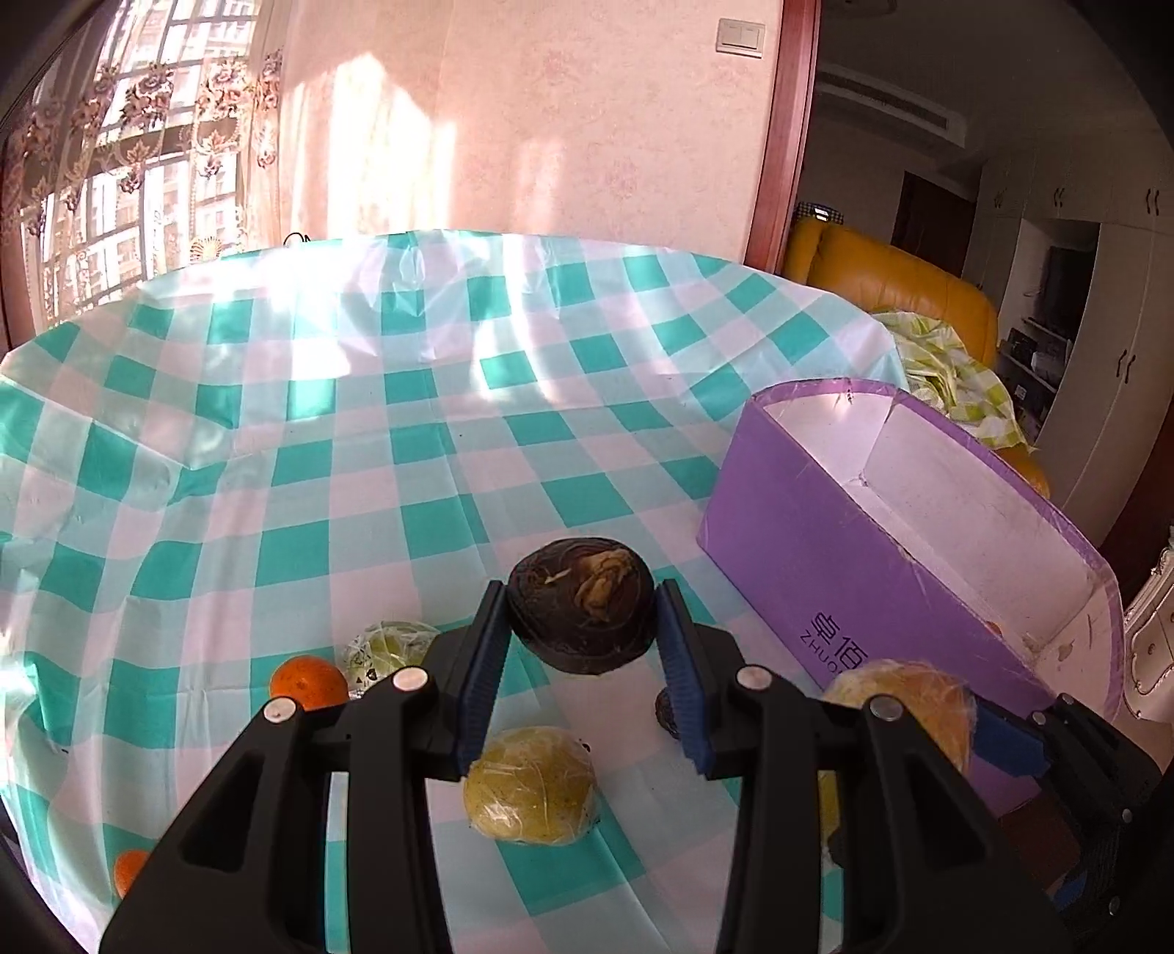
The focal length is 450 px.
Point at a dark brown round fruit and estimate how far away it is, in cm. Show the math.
Location: (582, 615)
Opposite edges: (511, 610), (655, 602)
Apparent size = √((655 - 511)² + (610 - 602)²) = 144 px
Actual size ≈ 3.7 cm
Distance from the camera = focal length · actual size / apparent size = 450 · 3.7 / 144 = 11.6 cm
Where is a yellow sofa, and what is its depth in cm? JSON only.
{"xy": [896, 287], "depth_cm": 107.6}
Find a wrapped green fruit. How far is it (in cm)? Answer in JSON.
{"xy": [386, 646], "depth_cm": 19.0}
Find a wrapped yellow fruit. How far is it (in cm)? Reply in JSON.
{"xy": [530, 786], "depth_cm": 15.6}
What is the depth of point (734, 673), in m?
0.078
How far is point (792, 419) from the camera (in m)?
0.328
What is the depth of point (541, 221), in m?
0.872
